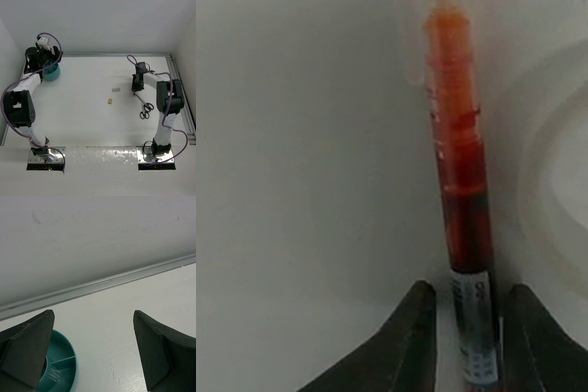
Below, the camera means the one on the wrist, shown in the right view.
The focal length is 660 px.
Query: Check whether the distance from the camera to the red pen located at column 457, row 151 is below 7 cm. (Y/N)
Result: N
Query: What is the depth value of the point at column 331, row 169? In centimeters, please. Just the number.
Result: 14.3
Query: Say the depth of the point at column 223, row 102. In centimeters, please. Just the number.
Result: 14.1
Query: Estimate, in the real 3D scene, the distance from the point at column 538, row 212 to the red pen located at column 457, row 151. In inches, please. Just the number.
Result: 0.8
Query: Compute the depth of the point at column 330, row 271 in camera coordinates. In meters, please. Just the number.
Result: 0.154
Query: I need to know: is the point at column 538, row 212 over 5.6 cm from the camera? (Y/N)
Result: Y
